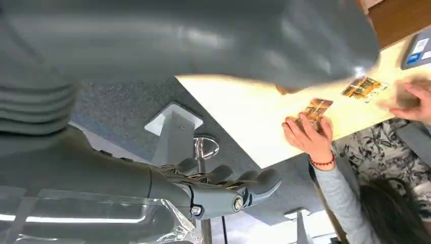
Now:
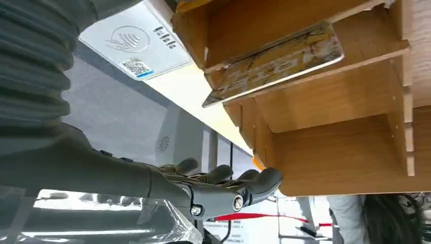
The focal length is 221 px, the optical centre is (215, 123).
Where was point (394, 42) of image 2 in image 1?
out of view
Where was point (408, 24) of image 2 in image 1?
out of view
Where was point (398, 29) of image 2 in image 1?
out of view
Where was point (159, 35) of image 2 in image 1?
out of view
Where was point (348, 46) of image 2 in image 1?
out of view
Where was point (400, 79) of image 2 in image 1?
out of view
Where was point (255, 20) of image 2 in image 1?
out of view
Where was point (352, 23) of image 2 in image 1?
out of view
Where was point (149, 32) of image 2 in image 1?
out of view
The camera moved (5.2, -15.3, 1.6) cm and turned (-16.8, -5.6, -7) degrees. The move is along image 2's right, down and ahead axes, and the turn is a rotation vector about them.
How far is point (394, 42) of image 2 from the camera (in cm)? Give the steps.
Match in image 1: out of view, so can't triangulate
Estimated depth ≈ 10.1 cm
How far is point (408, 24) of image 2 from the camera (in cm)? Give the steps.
Match in image 1: out of view, so can't triangulate
Estimated depth ≈ 9.3 cm
